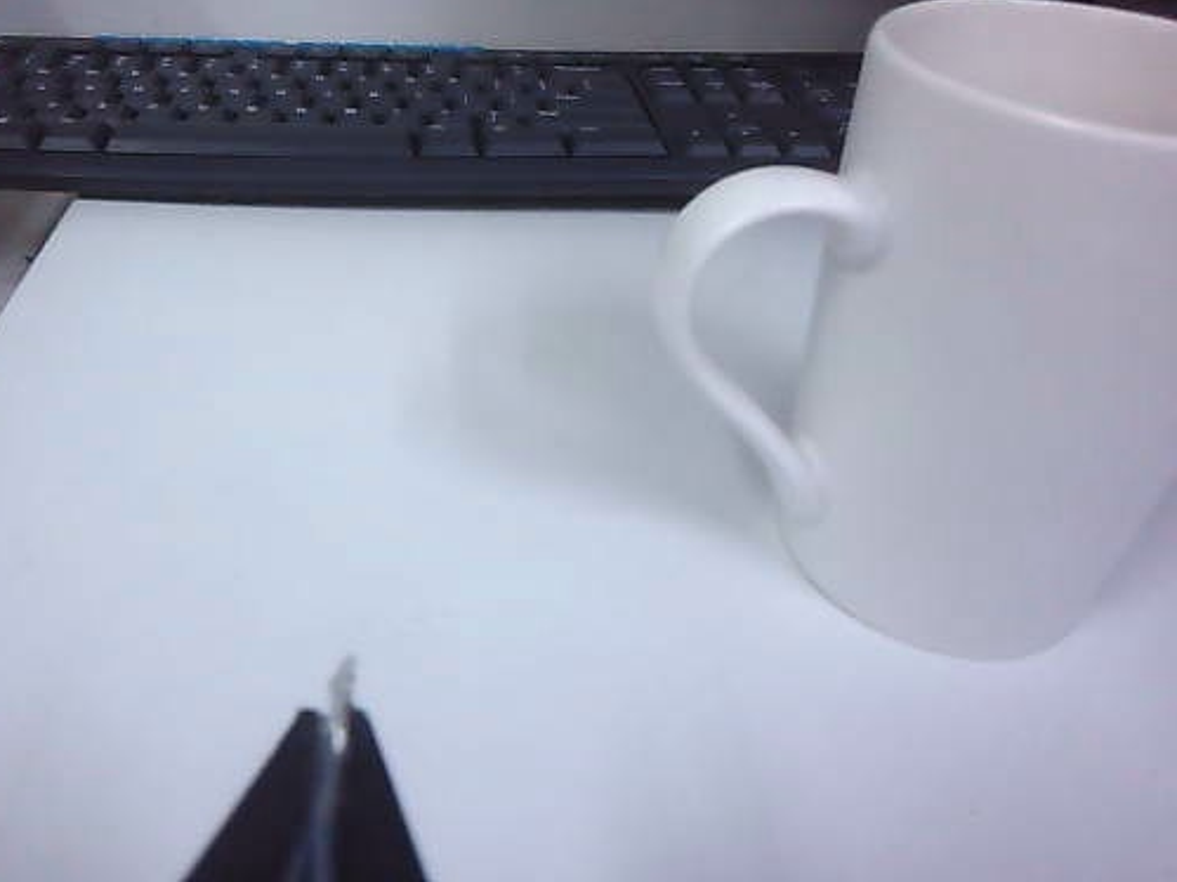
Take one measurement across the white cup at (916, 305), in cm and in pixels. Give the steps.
Physical span ≈ 13.6 cm
Opposite edges: (916, 5), (916, 642)
Apparent span = 642 - 5 = 637 px
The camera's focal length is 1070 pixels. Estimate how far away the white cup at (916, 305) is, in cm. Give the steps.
Depth = focal length * physical span / apparent span = 1070 * 13.6 / 637 = 22.8 cm
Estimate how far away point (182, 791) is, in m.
0.199
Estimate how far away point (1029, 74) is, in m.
0.235
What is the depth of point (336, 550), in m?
0.252
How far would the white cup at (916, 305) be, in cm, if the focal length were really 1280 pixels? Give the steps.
Depth = focal length * physical span / apparent span = 1280 * 13.6 / 637 = 27.3 cm
